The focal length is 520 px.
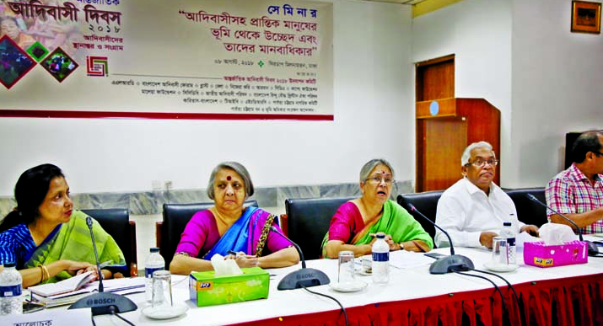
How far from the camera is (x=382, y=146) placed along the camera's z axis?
4.69m

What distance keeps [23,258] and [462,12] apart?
3583 millimetres

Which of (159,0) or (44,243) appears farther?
(159,0)

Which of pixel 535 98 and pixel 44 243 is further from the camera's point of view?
pixel 535 98

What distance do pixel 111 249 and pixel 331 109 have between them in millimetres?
2570

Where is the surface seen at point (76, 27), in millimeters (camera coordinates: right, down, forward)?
(-1600, -965, 3715)

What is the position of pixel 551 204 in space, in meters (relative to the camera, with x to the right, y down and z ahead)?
(1.50, 0.25, 3.12)

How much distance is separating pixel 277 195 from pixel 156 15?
66.0 inches

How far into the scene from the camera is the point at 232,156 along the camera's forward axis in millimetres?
4188

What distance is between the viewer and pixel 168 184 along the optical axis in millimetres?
3981

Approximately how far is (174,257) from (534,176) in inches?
113

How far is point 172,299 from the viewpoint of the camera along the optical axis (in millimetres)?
1783

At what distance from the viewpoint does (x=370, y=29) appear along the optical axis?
4598 mm

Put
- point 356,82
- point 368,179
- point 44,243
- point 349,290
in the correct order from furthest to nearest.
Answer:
point 356,82 > point 368,179 > point 44,243 > point 349,290

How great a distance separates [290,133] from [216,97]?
69cm

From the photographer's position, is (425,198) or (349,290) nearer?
(349,290)

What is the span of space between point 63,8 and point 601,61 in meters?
4.08

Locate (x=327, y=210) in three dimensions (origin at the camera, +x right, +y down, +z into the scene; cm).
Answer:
(14, 26, 288)

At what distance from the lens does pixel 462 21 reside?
421cm

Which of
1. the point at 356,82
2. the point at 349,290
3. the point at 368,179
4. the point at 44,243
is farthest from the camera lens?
the point at 356,82

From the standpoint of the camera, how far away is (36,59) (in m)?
3.63

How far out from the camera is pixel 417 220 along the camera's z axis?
309cm

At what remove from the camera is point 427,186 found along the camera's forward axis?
14.9 ft
